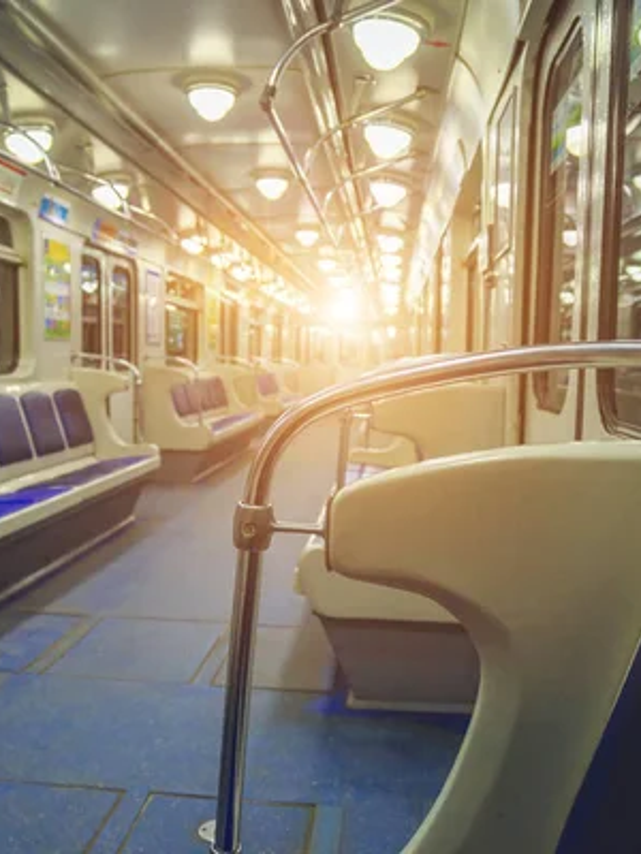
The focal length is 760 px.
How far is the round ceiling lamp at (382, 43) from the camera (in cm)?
390.2
